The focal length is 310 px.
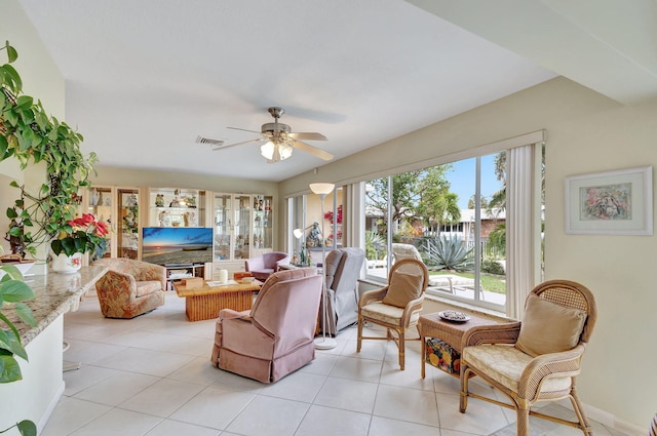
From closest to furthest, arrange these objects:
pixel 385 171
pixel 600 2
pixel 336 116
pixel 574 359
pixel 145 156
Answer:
pixel 600 2 → pixel 574 359 → pixel 336 116 → pixel 385 171 → pixel 145 156

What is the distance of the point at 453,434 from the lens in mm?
2055

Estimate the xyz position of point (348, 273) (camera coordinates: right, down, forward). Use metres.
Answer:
(0.26, 0.71, 4.01)

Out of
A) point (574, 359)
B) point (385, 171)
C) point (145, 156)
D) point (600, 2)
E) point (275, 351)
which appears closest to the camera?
point (600, 2)

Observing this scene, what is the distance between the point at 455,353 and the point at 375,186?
2751 mm

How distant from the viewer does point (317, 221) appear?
6.99 m

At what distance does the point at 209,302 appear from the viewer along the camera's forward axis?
449cm

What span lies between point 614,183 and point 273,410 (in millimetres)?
2887

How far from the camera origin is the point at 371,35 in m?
1.91

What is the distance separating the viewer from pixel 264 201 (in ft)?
25.3

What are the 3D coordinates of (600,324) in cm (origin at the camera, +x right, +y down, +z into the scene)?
(193, 76, 223)

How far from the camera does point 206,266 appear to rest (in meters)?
6.90

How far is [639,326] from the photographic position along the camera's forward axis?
6.73 feet

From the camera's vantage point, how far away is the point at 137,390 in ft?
8.39

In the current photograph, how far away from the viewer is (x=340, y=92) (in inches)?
107

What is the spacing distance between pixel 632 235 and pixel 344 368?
96.8 inches

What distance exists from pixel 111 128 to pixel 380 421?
4142 mm

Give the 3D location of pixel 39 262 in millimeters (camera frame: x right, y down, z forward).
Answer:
(-1820, 278, 1980)

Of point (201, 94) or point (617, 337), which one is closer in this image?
point (617, 337)

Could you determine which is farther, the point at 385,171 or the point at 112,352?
the point at 385,171

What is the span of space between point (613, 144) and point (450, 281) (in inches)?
77.7

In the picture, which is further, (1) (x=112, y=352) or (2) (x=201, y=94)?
(1) (x=112, y=352)

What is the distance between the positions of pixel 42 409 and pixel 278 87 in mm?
2820
